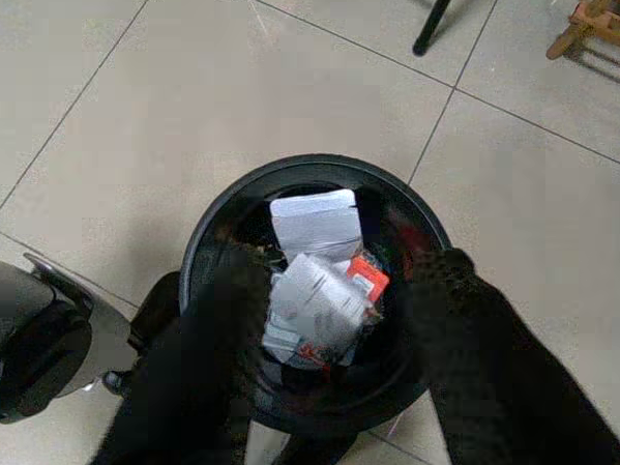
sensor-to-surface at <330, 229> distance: 46.8 cm
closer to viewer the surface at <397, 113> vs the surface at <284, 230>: the surface at <284, 230>
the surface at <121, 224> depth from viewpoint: 63.9 cm
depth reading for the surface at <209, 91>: 68.5 cm
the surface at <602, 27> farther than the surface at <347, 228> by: 15.5 cm
